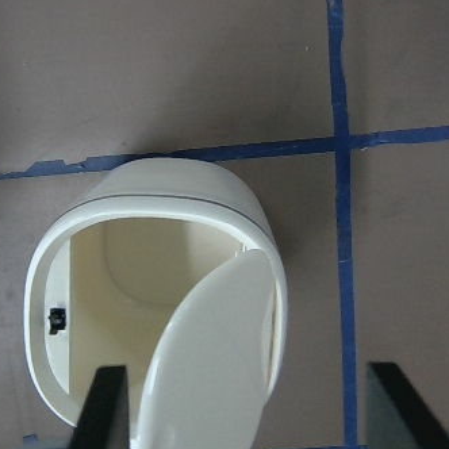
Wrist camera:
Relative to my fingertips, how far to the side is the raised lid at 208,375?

Left: 0.3in

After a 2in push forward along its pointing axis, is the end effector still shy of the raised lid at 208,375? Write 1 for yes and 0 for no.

1

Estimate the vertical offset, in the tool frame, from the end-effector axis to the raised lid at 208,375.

Down: 1.4in

